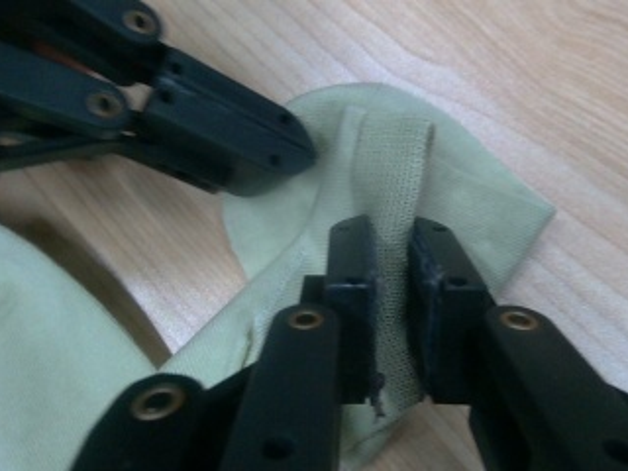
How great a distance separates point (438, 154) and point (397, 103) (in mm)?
23

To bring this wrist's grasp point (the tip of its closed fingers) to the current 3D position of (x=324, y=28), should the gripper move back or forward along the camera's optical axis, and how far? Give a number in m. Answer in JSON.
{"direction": "forward", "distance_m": 0.035}

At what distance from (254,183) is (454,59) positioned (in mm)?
79

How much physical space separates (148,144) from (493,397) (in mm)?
85

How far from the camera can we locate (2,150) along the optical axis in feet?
0.26

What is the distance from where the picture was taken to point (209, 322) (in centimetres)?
10.2

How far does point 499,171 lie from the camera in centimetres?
10.8

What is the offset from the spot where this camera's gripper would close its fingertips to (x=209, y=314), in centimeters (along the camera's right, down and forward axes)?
(-4.6, 1.6, 1.0)

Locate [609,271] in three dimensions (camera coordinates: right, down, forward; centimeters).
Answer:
(7.8, 1.0, 10.7)

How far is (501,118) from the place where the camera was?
125 mm

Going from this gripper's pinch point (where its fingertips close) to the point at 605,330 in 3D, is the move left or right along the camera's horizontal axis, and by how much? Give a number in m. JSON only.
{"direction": "right", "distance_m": 0.057}

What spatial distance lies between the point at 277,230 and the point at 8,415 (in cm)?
8.6

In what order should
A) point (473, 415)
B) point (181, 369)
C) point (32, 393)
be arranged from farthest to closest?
point (32, 393)
point (181, 369)
point (473, 415)

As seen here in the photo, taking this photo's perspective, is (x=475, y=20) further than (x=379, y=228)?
Yes

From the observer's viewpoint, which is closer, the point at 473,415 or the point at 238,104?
the point at 473,415

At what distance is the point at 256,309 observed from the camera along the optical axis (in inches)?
3.90

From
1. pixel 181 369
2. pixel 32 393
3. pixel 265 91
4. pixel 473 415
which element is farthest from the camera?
pixel 265 91

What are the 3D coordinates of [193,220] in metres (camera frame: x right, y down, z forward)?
(-0.036, -0.004, 0.131)

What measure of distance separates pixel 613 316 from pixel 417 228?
60 mm

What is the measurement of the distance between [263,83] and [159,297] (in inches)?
2.98

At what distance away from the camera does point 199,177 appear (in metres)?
0.11

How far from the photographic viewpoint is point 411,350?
8.6cm

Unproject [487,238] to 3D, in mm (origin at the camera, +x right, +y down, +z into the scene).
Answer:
(40, 1, 97)

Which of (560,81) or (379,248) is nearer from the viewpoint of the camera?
(379,248)

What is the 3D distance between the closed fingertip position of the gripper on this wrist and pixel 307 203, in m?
0.03

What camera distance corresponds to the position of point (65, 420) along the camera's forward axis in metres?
0.12

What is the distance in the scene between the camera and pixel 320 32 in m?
0.15
